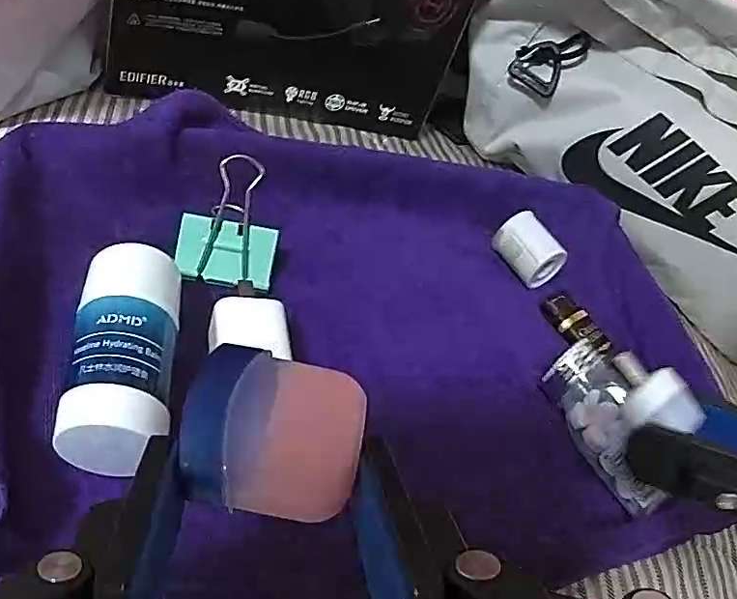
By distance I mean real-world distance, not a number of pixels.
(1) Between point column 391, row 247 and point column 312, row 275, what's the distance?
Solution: 0.052 metres
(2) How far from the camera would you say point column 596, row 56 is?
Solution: 0.345 metres
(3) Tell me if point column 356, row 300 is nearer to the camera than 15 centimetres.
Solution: nope
